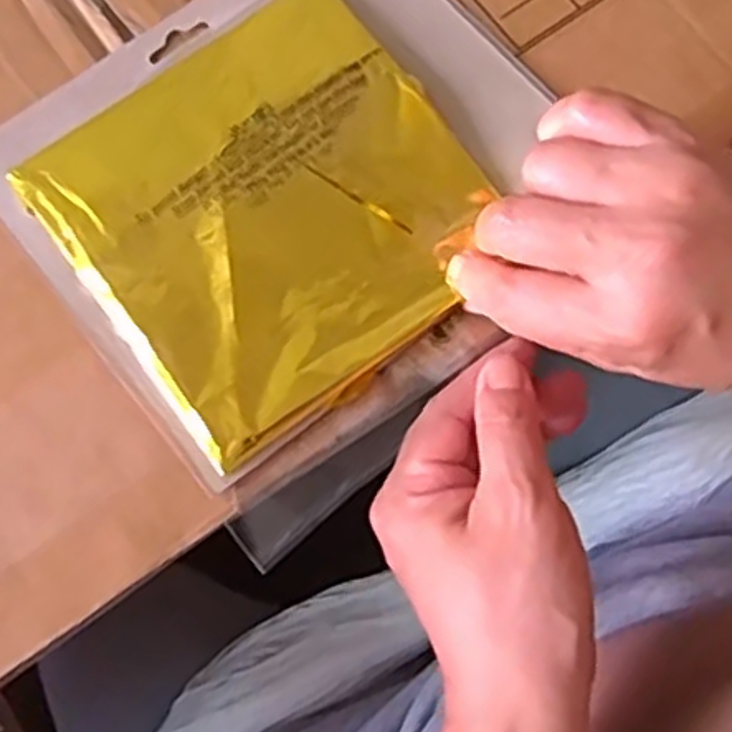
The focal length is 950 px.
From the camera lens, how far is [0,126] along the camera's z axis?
355 millimetres

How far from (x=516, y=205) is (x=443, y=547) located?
111 millimetres

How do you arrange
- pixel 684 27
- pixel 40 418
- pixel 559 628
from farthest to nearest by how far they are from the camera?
pixel 684 27, pixel 40 418, pixel 559 628

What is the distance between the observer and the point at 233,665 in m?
0.52

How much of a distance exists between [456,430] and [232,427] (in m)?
0.08

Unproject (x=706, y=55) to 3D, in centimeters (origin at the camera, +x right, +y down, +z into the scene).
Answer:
(13.7, -12.6, 38.2)

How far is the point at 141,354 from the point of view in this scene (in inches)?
13.03

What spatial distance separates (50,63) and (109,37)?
0.086 feet

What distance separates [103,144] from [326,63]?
3.59 inches

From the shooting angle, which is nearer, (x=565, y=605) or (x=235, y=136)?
(x=565, y=605)

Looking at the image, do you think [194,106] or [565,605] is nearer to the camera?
[565,605]

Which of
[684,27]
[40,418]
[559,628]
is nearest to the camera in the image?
[559,628]

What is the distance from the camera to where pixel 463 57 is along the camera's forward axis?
0.37m

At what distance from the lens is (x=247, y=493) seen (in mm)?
329

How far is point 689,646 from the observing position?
39.0 centimetres

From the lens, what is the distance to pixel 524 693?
0.960ft

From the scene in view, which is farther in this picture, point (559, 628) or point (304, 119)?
point (304, 119)

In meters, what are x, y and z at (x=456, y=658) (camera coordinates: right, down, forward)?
(0.028, 0.092, 0.309)

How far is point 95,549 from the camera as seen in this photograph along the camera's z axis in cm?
32.2

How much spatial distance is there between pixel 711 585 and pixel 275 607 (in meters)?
0.28

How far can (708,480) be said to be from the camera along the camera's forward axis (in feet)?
1.67

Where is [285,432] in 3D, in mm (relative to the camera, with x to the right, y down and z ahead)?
(-29, 23, 331)

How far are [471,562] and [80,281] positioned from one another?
0.550ft
